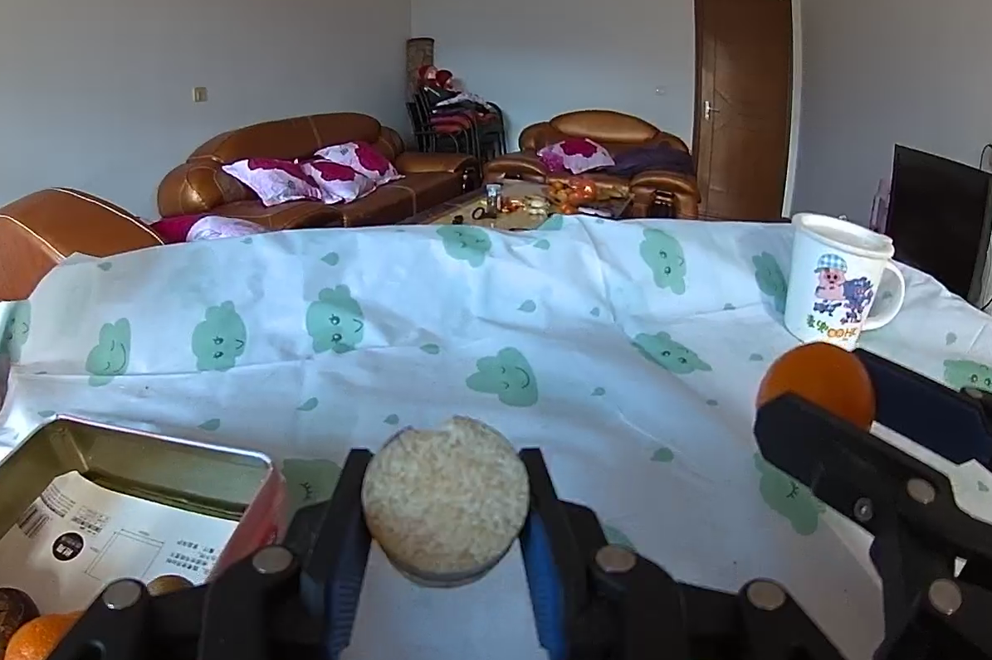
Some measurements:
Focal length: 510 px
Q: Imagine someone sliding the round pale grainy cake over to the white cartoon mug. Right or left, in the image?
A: right
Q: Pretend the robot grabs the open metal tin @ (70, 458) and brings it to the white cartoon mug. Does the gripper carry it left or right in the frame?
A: right
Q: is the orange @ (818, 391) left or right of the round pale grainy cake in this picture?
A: right
